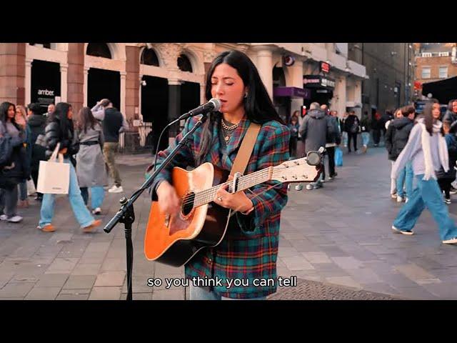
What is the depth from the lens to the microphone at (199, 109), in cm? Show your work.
Edges: (179, 117), (221, 105)
Physical size parallel to the image plane ~ 21.1 cm
Size in the image = sqrt((221 - 179)**2 + (117 - 105)**2) = 44 px
Focal length ~ 570 px
Distance = focal length * physical size / size in the image = 570 * 21.1 / 44 = 273.3 cm
